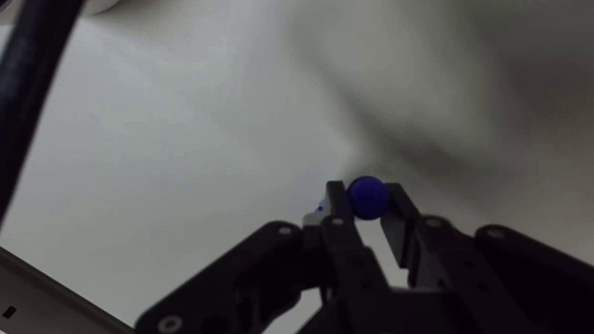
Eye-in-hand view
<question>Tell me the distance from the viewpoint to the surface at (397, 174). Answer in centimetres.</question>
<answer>Somewhere near 26.8 cm.</answer>
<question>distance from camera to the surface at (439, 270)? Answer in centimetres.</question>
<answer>I'd say 10.1 cm.</answer>
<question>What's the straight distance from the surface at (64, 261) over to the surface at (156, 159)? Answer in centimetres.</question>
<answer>It's about 12.9 cm.</answer>
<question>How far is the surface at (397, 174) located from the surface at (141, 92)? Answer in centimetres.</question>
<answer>Best guess: 18.6 cm.</answer>
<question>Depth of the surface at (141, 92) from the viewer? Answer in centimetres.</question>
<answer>24.6 cm or so.</answer>
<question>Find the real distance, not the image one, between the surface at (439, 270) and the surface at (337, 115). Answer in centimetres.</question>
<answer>I'd say 16.6 cm.</answer>
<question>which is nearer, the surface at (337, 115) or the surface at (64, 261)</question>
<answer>The surface at (337, 115) is in front.</answer>
